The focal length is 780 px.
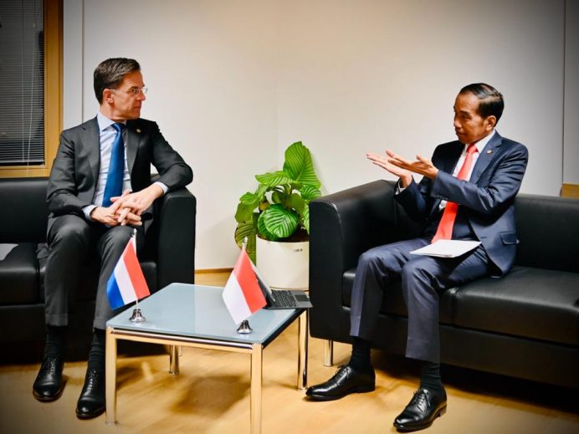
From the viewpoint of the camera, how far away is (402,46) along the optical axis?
4706mm

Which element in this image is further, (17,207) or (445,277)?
(17,207)

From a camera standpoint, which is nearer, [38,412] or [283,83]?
[38,412]

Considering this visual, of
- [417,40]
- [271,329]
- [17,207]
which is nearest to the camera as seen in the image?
[271,329]

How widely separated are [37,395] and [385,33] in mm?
2919

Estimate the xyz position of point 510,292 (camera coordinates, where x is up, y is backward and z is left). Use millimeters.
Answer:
(-298, -3087, -876)

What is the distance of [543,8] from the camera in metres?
4.08

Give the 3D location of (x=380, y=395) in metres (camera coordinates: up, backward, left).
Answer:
(-0.75, -3.26, -0.38)

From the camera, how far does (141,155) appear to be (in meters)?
3.82

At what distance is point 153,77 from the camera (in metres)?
4.92

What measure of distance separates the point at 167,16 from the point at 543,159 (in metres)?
2.43

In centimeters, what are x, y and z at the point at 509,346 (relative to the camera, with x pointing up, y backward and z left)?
(-51, -307, -87)

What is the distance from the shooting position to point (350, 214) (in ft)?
11.4

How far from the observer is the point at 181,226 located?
11.9ft

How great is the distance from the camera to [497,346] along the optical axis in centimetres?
309

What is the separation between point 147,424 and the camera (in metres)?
2.96

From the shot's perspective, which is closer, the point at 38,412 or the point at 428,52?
the point at 38,412

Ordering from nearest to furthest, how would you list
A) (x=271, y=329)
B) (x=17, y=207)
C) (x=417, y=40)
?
(x=271, y=329) < (x=17, y=207) < (x=417, y=40)

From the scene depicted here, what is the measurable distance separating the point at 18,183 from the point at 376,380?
2.03 m

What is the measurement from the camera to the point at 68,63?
4.65 m

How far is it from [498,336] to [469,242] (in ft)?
1.39

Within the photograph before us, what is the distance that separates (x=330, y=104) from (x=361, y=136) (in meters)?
0.30

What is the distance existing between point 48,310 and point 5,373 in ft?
1.36
